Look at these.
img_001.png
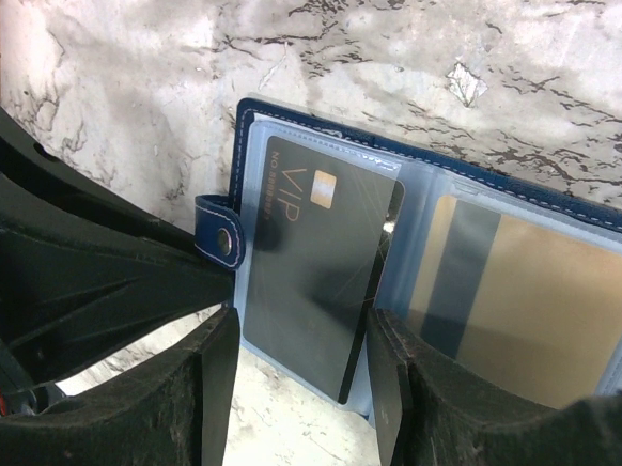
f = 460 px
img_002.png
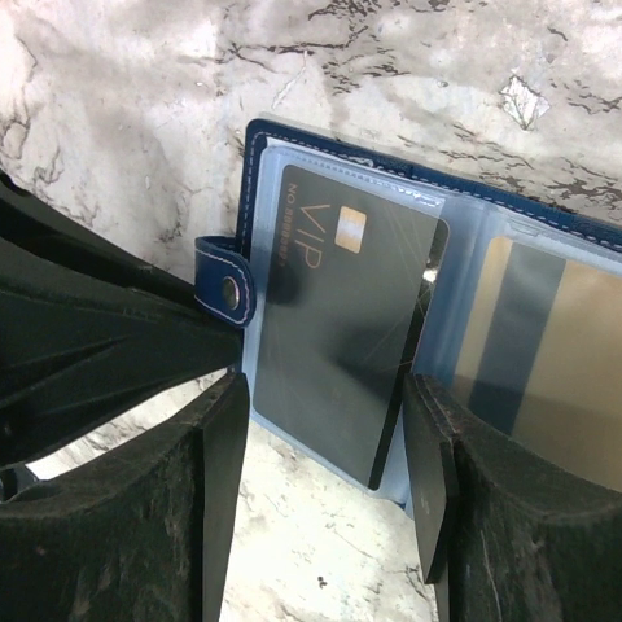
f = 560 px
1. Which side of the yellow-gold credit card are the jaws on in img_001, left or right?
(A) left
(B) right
A
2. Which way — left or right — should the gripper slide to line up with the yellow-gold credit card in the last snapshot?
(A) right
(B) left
A
